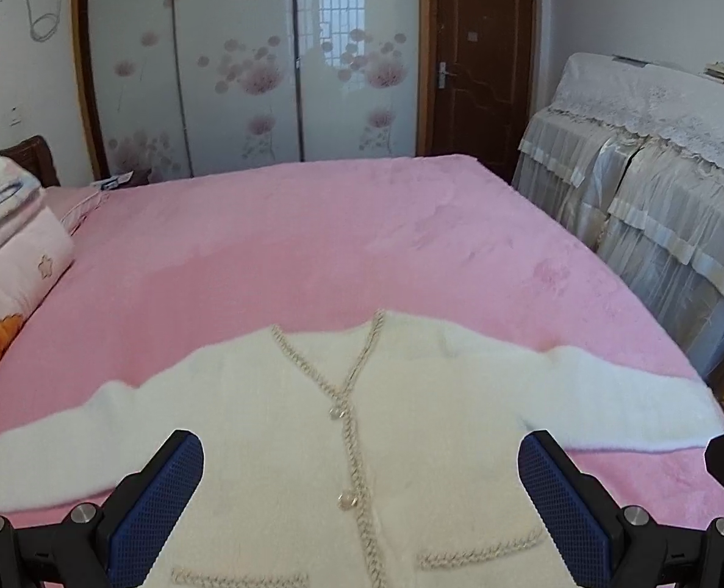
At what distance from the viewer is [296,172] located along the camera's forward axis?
4.747 feet

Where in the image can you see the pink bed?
(335, 244)

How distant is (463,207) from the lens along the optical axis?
3.590ft

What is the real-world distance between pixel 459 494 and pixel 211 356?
423 millimetres

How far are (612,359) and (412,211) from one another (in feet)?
2.251

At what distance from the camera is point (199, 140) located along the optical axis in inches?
79.71

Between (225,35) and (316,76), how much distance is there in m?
0.602

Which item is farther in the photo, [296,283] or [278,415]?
[296,283]

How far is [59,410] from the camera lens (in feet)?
1.518

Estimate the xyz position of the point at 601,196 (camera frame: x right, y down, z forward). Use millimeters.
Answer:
(999, -433, 1316)

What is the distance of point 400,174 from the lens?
136.7 centimetres

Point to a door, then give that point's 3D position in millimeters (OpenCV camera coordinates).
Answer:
(482, 49), at (922, -1916, 2360)

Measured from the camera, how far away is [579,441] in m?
0.422

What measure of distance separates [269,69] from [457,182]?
4.429ft

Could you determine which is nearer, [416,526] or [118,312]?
[416,526]

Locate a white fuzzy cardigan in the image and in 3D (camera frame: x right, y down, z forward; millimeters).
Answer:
(286, 463), at (-91, 203, 414)

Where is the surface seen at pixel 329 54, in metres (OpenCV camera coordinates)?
(-0.176, -1.373, 1.831)

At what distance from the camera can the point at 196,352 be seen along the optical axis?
1.882 ft

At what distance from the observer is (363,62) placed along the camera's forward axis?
6.153ft

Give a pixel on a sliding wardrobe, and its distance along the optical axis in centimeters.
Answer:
[250,49], 174.8 centimeters

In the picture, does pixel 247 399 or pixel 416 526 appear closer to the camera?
pixel 416 526
